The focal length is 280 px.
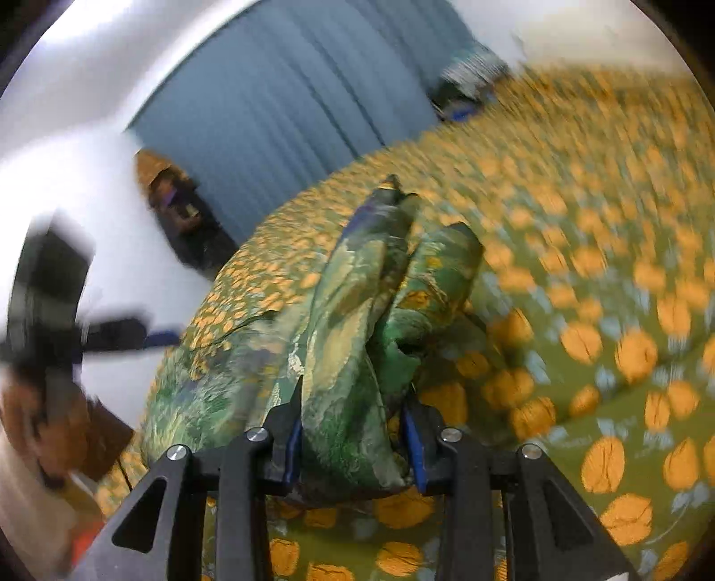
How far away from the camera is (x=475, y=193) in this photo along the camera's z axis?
0.48 meters

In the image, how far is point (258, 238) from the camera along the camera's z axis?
1.25 meters

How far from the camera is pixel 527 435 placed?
5.80 inches

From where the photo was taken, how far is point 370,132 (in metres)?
1.97

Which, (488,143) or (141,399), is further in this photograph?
(141,399)

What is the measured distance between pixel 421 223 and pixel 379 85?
200.9 centimetres

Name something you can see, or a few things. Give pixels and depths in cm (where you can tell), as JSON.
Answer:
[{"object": "pale wall", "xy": [81, 188]}, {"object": "green patterned silky garment", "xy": [358, 340]}, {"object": "blue pleated curtain", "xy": [304, 98], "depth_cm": 176.8}]

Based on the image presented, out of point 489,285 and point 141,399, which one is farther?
point 141,399

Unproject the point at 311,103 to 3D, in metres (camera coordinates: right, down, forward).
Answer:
(-0.333, -1.709, 1.797)

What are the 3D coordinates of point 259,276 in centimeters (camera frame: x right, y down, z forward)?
(-28.0, -10.0, 79.7)

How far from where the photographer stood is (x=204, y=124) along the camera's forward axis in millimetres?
1836

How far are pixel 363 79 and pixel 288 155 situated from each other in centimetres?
95.0

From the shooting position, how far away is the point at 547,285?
0.753 feet

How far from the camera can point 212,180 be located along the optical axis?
2.23 meters

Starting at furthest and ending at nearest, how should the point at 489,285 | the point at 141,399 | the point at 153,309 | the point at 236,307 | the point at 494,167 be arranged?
the point at 153,309 > the point at 141,399 > the point at 236,307 > the point at 494,167 > the point at 489,285

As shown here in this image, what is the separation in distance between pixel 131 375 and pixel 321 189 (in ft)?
6.08

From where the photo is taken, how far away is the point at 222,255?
91.08 inches

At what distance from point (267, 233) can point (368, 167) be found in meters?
0.59
